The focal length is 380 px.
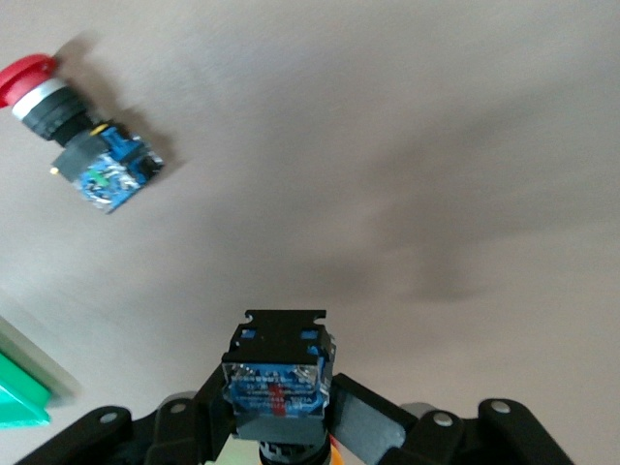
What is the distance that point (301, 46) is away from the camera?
0.544 feet

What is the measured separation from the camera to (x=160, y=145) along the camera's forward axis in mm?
212

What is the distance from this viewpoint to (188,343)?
0.319 metres

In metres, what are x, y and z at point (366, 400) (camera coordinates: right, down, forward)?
(0.017, 0.051, 0.113)

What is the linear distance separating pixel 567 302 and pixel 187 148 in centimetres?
23.2

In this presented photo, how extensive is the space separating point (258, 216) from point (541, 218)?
0.152m

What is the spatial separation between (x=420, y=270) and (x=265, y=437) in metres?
0.133

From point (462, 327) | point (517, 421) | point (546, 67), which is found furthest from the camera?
point (462, 327)

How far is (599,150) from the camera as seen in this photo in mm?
163

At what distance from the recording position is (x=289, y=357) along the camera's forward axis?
0.117 m

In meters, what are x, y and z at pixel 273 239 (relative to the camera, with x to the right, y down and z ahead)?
(-0.024, 0.004, 0.233)

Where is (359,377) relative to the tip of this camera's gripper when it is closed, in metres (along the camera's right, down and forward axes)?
(0.048, 0.053, 0.130)

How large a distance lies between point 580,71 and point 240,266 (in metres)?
0.206

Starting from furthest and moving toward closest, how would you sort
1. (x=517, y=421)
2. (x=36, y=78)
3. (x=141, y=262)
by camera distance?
(x=141, y=262) → (x=36, y=78) → (x=517, y=421)

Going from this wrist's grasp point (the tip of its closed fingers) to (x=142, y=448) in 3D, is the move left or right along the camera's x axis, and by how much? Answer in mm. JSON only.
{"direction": "left", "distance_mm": 33}

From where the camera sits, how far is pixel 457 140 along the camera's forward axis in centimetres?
17.4

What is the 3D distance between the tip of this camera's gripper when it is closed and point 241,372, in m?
0.050

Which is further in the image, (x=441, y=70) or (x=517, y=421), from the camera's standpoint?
(x=441, y=70)

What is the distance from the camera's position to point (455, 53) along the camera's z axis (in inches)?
6.07

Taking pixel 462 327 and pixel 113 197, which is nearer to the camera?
pixel 113 197

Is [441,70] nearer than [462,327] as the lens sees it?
Yes

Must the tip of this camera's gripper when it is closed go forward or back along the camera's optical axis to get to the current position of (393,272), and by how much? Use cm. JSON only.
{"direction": "forward", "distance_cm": 6.3}

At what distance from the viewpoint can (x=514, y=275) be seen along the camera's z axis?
21.0 centimetres

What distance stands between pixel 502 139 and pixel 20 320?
43.9 cm

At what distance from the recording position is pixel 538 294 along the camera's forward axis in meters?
0.213

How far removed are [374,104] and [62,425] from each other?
597 mm

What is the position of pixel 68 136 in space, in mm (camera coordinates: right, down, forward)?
(-125, -50, 190)
